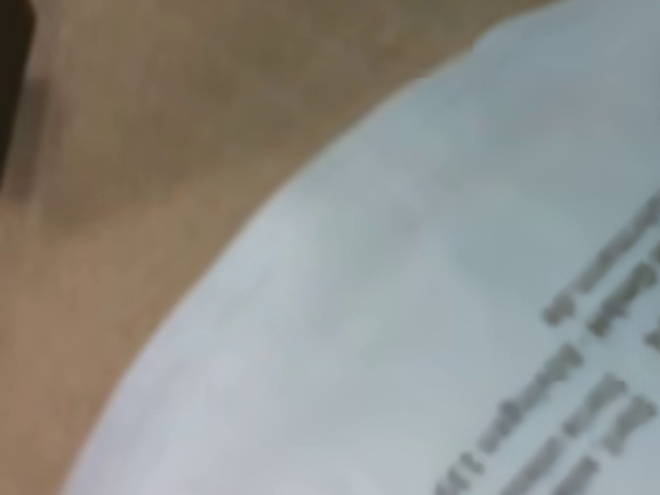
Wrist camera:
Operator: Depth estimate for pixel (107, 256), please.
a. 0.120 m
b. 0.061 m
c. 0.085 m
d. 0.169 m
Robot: a
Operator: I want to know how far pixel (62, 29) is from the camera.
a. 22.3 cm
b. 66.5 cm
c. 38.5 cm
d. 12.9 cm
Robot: d
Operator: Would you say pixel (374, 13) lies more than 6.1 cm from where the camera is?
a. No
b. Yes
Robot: b
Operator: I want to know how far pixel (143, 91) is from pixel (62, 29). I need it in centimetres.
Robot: 0.9 cm.
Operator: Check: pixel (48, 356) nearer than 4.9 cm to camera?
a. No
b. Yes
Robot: a
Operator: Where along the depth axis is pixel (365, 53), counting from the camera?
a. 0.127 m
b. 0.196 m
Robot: a
